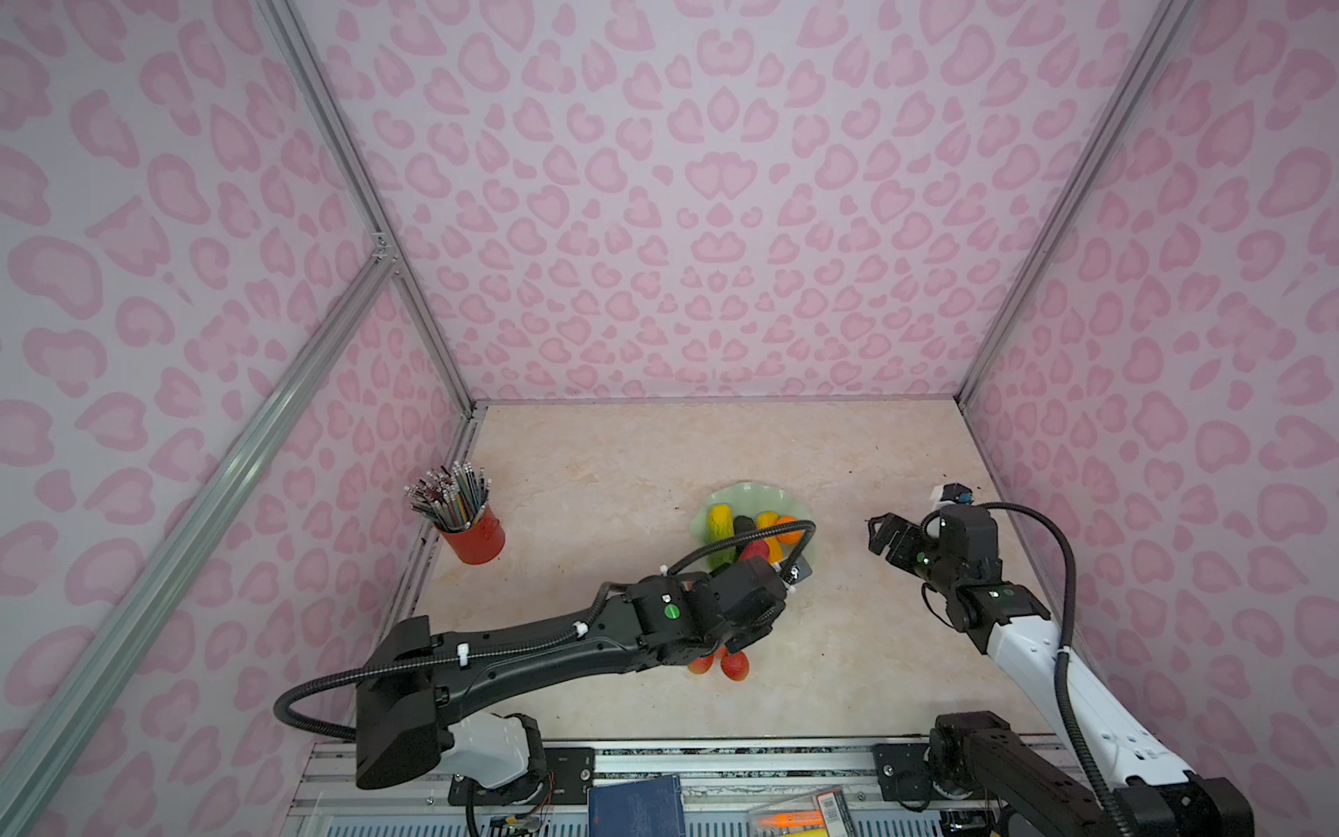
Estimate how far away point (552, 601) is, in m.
0.93
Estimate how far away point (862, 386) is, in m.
1.25
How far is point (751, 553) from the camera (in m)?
0.90
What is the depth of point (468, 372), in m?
1.20
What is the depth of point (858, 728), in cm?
78.9
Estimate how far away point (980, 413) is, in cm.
123.1
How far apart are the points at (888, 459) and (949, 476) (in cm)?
12.6
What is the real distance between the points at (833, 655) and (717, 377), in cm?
64.8
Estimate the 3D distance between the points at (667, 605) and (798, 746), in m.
0.43
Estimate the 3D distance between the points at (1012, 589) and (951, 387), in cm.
76.3
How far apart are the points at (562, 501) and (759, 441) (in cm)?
44.6
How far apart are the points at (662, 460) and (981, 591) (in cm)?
67.3
